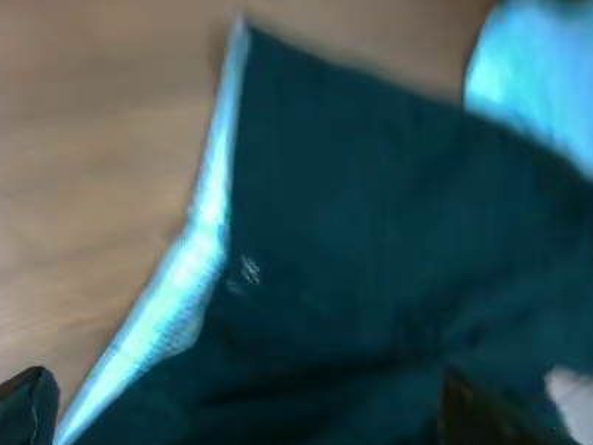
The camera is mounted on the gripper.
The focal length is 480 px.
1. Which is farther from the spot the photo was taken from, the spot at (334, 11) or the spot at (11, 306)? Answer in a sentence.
It would be the spot at (334, 11).
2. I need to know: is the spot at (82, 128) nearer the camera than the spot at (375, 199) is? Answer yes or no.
Yes.
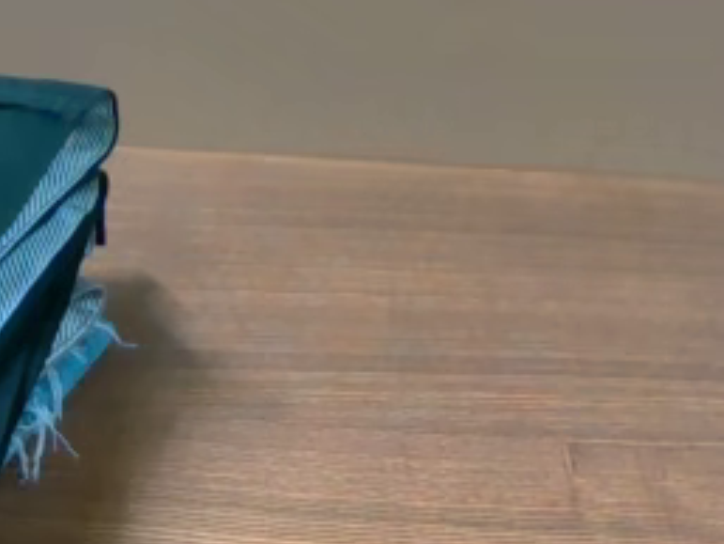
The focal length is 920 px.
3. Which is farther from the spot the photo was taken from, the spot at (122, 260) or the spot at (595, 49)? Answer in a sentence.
It would be the spot at (595, 49).
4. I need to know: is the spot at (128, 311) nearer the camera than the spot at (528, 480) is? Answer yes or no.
No.
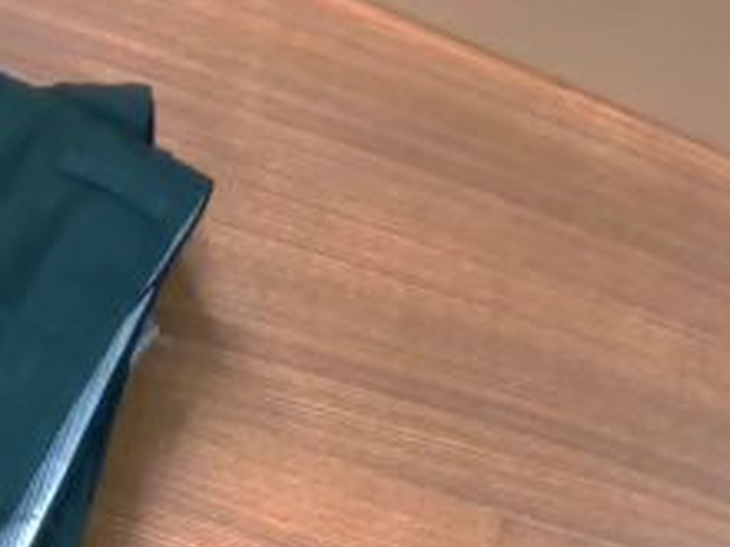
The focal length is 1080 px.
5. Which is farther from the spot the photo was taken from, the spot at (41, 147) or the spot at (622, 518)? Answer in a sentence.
It would be the spot at (622, 518).
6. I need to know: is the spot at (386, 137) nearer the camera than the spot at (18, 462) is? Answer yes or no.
No.
